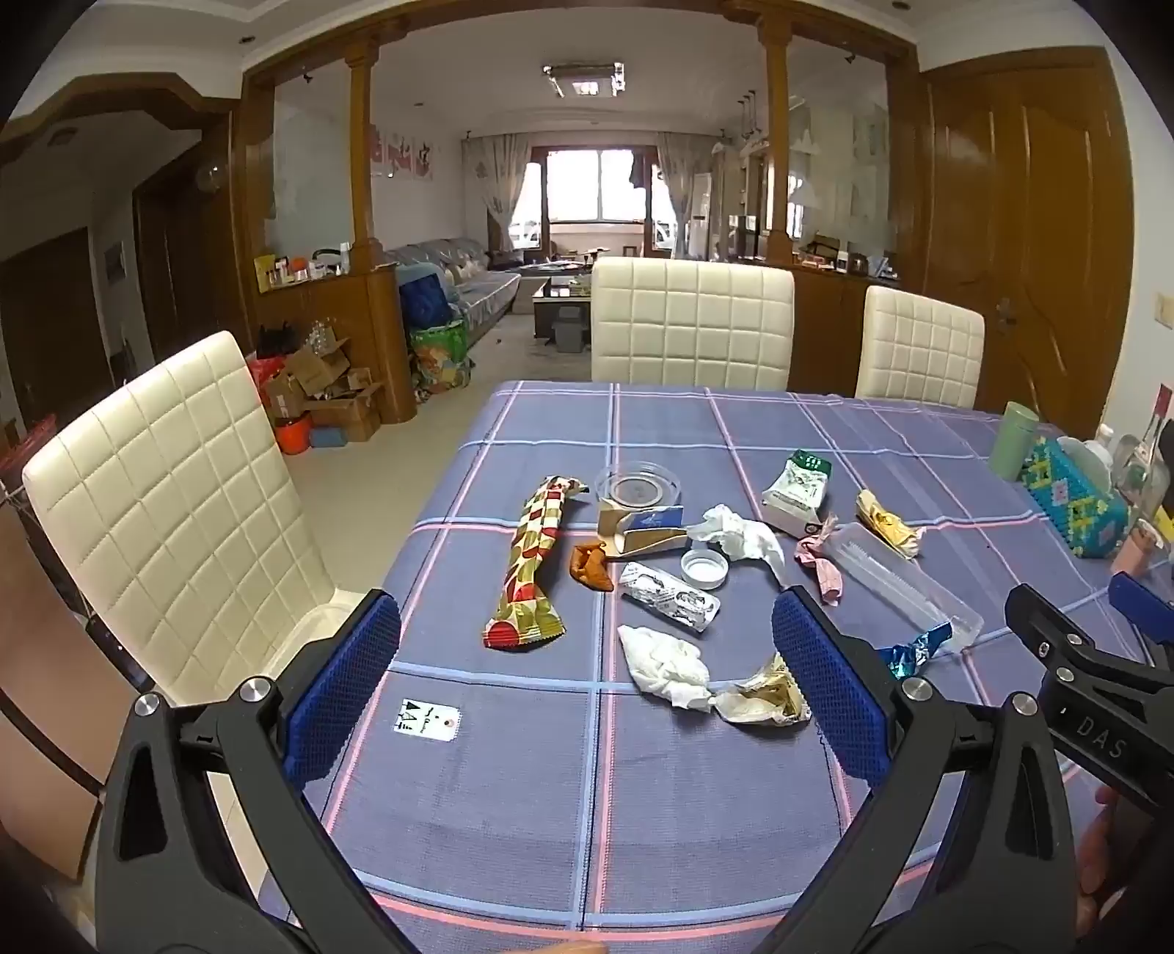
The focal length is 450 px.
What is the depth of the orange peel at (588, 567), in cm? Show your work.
Physical size ≈ 4.0 cm
Edge pixels: (583, 543), (593, 590)
Size in the image = √((593 − 583)² + (590 − 543)²) = 48 px
Distance = focal length × physical size / size in the image = 450 × 4.0 / 48 = 37.5 cm
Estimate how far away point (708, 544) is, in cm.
39.6
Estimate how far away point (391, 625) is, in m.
0.099
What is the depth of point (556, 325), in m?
3.285
